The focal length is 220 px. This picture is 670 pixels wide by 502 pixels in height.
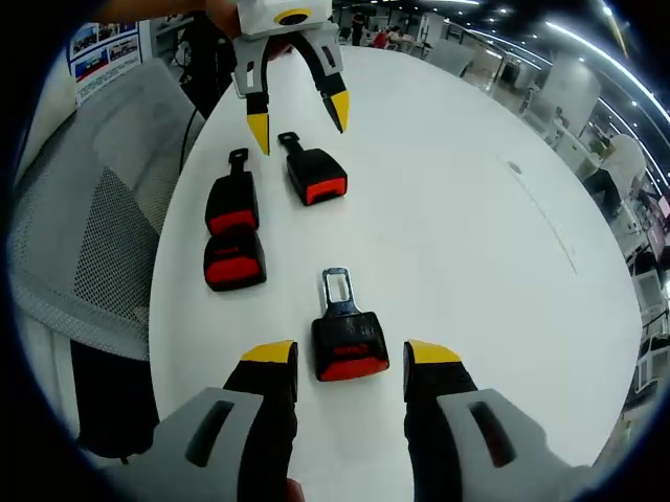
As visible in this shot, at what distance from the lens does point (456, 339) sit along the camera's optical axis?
172 millimetres

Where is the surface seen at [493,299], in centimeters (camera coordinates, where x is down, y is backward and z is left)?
(5.2, -19.7, -16.6)

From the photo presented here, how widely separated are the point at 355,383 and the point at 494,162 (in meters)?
0.479

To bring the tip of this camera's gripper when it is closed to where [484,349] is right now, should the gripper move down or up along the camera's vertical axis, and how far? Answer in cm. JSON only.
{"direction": "down", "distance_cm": 3.3}

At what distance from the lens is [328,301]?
0.176 metres

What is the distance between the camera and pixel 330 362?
0.442ft

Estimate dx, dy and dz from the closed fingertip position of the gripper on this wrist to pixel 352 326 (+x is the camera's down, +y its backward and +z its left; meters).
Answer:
(-0.009, -0.025, -0.004)

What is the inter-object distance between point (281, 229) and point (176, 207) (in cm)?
15.3

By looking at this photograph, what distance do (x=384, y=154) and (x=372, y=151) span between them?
0.020 metres

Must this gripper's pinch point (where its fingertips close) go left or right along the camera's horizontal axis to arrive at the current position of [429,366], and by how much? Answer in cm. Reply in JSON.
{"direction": "right", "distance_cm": 3.5}

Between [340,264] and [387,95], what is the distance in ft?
1.531

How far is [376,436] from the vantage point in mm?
123

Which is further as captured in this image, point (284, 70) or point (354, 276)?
point (284, 70)

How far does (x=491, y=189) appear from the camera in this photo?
0.311m

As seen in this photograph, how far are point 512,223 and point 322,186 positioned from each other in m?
0.294

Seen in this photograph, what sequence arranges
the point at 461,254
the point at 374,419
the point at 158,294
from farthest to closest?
the point at 461,254 > the point at 158,294 > the point at 374,419

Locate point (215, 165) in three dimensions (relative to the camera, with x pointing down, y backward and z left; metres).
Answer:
(-0.125, -0.269, 0.183)

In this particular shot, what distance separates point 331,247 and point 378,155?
0.597ft

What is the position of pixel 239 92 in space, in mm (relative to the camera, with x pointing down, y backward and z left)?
(-151, -154, 97)

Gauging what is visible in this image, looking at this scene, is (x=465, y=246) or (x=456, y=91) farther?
(x=456, y=91)

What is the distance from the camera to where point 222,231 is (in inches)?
7.16

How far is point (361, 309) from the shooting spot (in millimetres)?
182

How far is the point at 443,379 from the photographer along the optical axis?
0.241 ft

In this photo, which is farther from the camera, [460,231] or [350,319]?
[460,231]

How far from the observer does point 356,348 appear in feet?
0.458

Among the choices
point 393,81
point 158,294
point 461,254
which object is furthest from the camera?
point 393,81

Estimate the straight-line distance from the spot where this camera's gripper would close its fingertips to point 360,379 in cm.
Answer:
4.4
